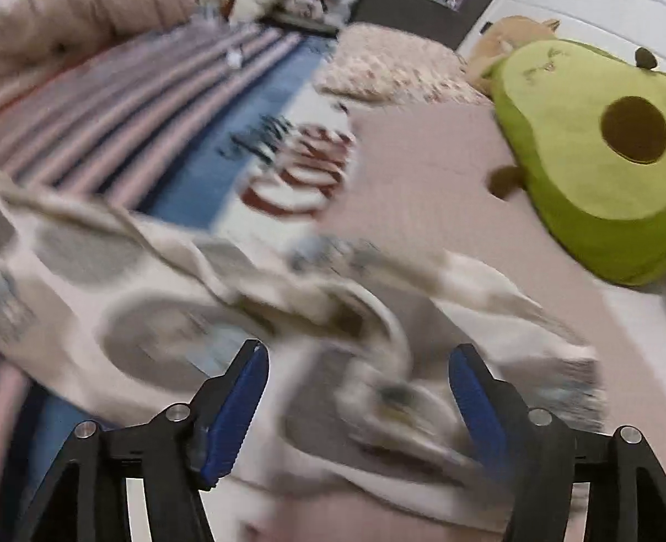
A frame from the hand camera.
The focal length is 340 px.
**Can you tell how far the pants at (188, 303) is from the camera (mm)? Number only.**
213

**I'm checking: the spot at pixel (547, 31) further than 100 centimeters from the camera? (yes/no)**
no

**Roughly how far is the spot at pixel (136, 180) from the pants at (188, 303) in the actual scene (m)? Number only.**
0.200

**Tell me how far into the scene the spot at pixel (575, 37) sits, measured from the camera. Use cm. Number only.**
46.7

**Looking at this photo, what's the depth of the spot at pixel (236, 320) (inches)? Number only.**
8.0

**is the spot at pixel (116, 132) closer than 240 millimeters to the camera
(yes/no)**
no

